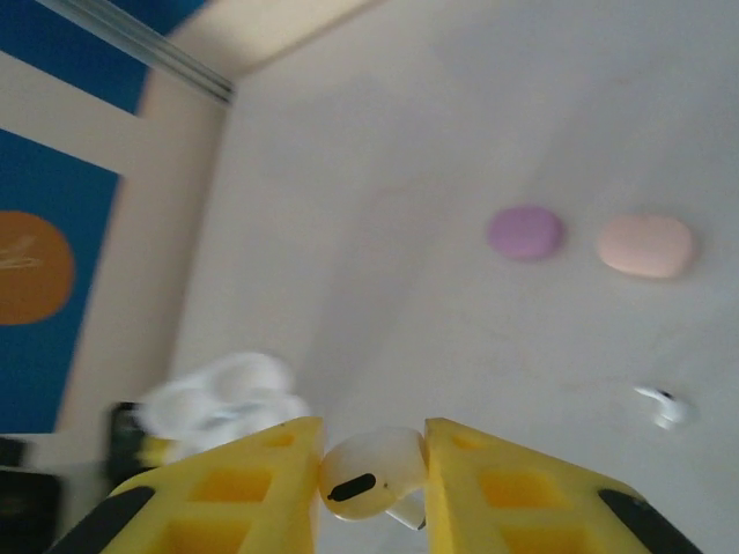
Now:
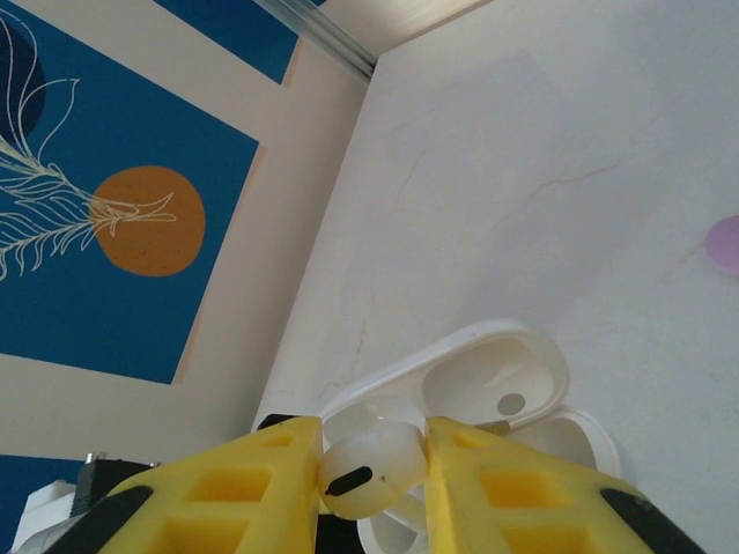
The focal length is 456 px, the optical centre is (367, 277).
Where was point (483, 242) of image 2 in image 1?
[337, 249]
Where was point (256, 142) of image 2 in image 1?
[115, 175]
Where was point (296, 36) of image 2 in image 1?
[147, 67]
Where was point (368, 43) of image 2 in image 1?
[223, 70]
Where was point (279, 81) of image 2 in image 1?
[133, 112]
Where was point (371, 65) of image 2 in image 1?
[229, 90]
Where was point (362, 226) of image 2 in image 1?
[234, 246]
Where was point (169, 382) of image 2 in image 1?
[51, 430]
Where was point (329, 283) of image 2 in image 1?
[209, 305]
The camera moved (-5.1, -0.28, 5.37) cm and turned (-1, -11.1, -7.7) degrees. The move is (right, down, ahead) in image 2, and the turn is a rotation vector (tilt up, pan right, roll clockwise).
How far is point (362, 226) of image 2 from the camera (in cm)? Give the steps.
In image 1: (234, 246)
Lens distortion: small
Without the rotation = (234, 246) rotated by (1, 11.1, 7.7) degrees = (331, 228)
Disparity in x = 331 - 362 = -31 px
Pixels from centre = 331 - 367 = -36 px
Depth = (focal length * move right - pixels from centre * move ahead) / disparity = (456 * (-5.1) - (-36) * 5.37) / (-31) = (-2325.6 - (-193.32)) / (-31) = -2132.28 / (-31) = 68.8 cm
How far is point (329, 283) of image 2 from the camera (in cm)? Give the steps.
In image 1: (209, 305)
Lens distortion: small
Without the rotation = (209, 305) rotated by (1, 11.1, 7.7) degrees = (301, 281)
Disparity in x = 301 - 329 = -28 px
Pixels from centre = 301 - 367 = -66 px
Depth = (focal length * move right - pixels from centre * move ahead) / disparity = (456 * (-5.1) - (-66) * 5.37) / (-28) = (-2325.6 - (-354.42)) / (-28) = -1971.18 / (-28) = 70.4 cm
